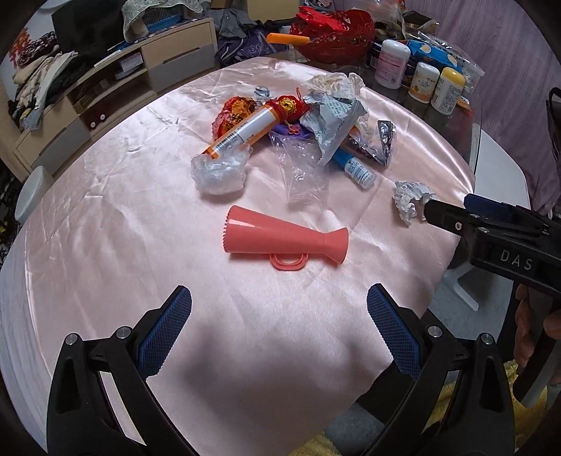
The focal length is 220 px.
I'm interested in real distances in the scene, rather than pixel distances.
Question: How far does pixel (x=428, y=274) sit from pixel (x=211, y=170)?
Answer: Roughly 21.3 centimetres

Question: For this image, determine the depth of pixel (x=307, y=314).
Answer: Roughly 15.0 centimetres

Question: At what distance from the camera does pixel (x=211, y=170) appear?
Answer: Roughly 16.9 centimetres

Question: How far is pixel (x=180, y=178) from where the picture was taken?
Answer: Roughly 21.7 centimetres

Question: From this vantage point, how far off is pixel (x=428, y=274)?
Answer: Roughly 16.0 centimetres

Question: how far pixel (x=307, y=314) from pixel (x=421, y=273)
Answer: Roughly 11.0 centimetres

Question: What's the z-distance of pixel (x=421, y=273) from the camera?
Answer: Roughly 16.0 centimetres

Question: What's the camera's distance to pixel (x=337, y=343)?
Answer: Roughly 13.8 centimetres

